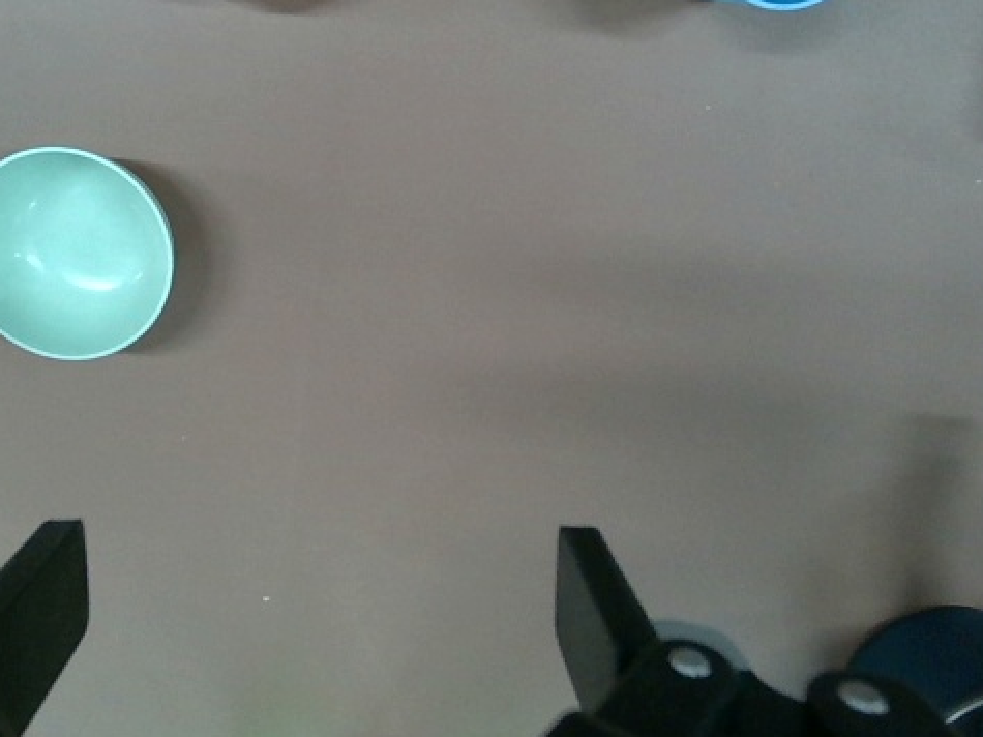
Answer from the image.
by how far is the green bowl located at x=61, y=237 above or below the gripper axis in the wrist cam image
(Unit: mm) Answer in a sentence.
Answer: In the gripper's frame, the green bowl sits relative to its pointing line, up or down, at 26 mm up.
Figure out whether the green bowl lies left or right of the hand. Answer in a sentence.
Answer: To reach the green bowl, the hand has to go left.
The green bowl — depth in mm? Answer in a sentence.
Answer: The estimated depth of the green bowl from the camera is 540 mm.
